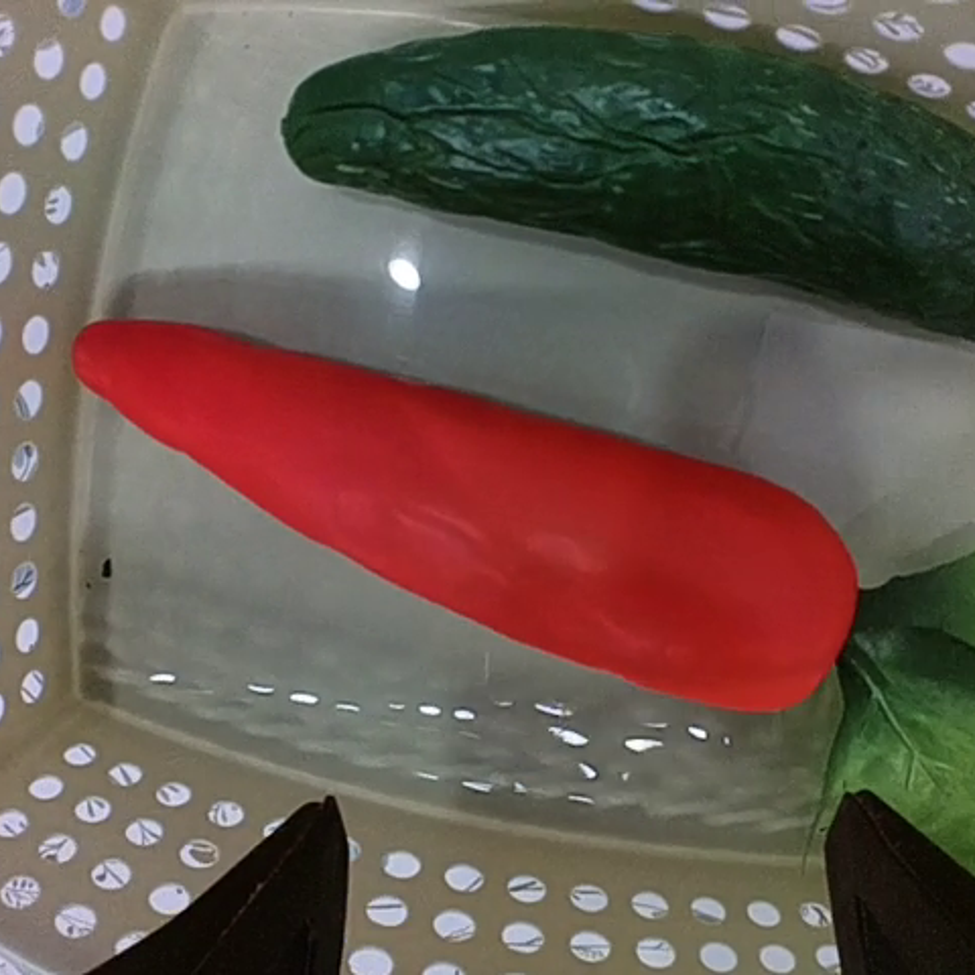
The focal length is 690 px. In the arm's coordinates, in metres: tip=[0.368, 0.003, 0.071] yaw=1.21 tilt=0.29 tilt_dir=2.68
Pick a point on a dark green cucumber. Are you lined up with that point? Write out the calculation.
Dark green cucumber: at (730, 161)
Going straight down, the gripper lands at: (576, 671)
Error right in the image ~ 0.028 m
Error up in the image ~ 0.102 m
Image right, in the arm's axes = (cos(yaw), sin(yaw)) = (cos(1.21), sin(1.21)) = (0.353, 0.936)
Image up, in the arm's axes = (-sin(yaw), cos(yaw)) = (-0.936, 0.353)
Move = error right * image right + error up * image up = 0.028 * (0.353, 0.936) + 0.102 * (-0.936, 0.353) = (-0.086, 0.062) m
Target = tip + move = (0.368, 0.003) + (-0.086, 0.062) = (0.282, 0.065) m
Length of the move = sqrt((-0.086)**2 + 0.062**2) = 0.106 m
Lined up (within 0.02 m)? 0.106 >= 0.02, so no
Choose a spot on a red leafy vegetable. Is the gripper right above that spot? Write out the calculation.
Red leafy vegetable: at (677, 573)
Going straight down, the gripper lands at: (576, 671)
Error right in the image ~ 0.016 m
Error up in the image ~ 0.034 m
Image right, in the arm's axes = (cos(yaw), sin(yaw)) = (cos(1.21), sin(1.21)) = (0.353, 0.936)
Image up, in the arm's axes = (-sin(yaw), cos(yaw)) = (-0.936, 0.353)
Move = error right * image right + error up * image up = 0.016 * (0.353, 0.936) + 0.034 * (-0.936, 0.353) = (-0.026, 0.027) m
Target = tip + move = (0.368, 0.003) + (-0.026, 0.027) = (0.342, 0.030) m
Length of the move = sqrt((-0.026)**2 + 0.027**2) = 0.037 m
Lined up (within 0.02 m)? 0.037 >= 0.02, so no
